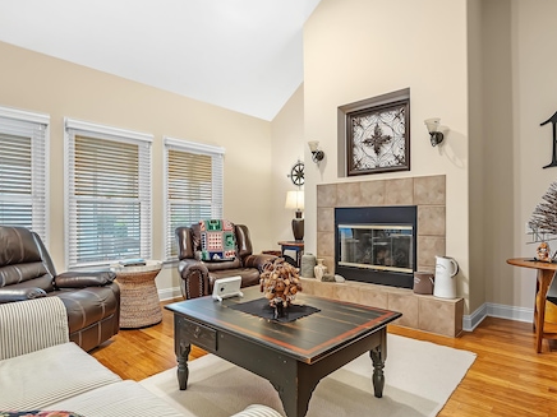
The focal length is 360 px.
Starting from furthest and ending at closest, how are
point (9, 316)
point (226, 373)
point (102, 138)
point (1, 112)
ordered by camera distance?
point (102, 138) → point (1, 112) → point (226, 373) → point (9, 316)

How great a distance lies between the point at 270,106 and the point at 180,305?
4029 millimetres

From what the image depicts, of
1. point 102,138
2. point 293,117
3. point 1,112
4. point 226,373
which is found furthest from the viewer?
point 293,117

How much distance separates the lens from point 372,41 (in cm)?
406

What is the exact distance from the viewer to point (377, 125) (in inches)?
163

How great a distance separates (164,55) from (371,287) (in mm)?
3566

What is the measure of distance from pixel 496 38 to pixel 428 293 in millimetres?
2829

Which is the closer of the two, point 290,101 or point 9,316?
point 9,316

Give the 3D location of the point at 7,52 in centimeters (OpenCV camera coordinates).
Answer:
(-262, -151, 332)

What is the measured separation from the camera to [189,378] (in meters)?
2.50

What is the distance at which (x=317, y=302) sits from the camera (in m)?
2.50

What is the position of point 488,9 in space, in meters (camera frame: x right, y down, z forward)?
(2.30, -2.19, 3.90)

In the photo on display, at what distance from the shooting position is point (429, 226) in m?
3.67

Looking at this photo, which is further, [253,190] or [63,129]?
[253,190]

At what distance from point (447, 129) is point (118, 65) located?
3.65 meters

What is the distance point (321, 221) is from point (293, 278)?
7.73 feet

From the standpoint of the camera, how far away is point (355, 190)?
13.9ft

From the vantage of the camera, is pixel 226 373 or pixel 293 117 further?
pixel 293 117

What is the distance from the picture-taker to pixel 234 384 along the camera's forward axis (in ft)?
7.91

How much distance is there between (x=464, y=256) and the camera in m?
3.47

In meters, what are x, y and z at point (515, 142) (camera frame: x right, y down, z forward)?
(2.46, -0.70, 3.79)

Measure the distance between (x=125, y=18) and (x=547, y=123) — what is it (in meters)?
4.41

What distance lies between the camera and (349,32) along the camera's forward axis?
4.25 metres
